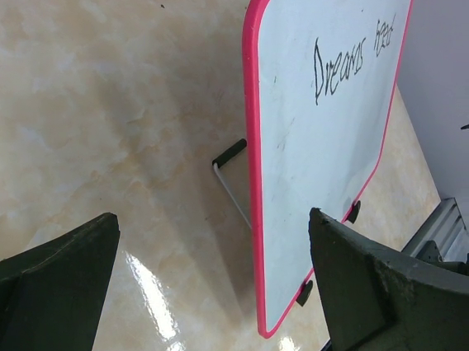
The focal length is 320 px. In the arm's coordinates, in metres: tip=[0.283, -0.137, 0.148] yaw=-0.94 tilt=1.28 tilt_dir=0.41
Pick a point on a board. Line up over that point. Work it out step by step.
Board: at (323, 39)
Going straight down, the gripper lands at: (113, 249)
Offset right in the image ~ 0.064 m
Offset up in the image ~ 0.116 m
Image right, in the arm's axes = (cos(yaw), sin(yaw)) = (cos(-0.94), sin(-0.94)) = (0.590, -0.808)
Image up, in the arm's axes = (-sin(yaw), cos(yaw)) = (0.808, 0.590)
Move = offset right * image right + offset up * image up = 0.064 * (0.590, -0.808) + 0.116 * (0.808, 0.590) = (0.131, 0.017) m
New position = tip + move = (0.283, -0.137) + (0.131, 0.017) = (0.414, -0.120) m
Distance to move = sqrt(0.131**2 + 0.017**2) = 0.132 m
Lined up before moving (within 0.02 m)? 0.132 >= 0.02, so no
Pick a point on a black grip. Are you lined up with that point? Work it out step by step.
Black grip: at (240, 145)
Going straight down, the gripper lands at: (113, 249)
Offset right in the image ~ 0.128 m
Offset up in the image ~ 0.122 m
Image right, in the arm's axes = (cos(yaw), sin(yaw)) = (cos(-0.94), sin(-0.94)) = (0.590, -0.808)
Image up, in the arm's axes = (-sin(yaw), cos(yaw)) = (0.808, 0.590)
Move = offset right * image right + offset up * image up = 0.128 * (0.590, -0.808) + 0.122 * (0.808, 0.590) = (0.174, -0.031) m
New position = tip + move = (0.283, -0.137) + (0.174, -0.031) = (0.457, -0.168) m
Distance to move = sqrt(0.174**2 + (-0.031)**2) = 0.177 m
Lined up (within 0.02 m)? 0.177 >= 0.02, so no
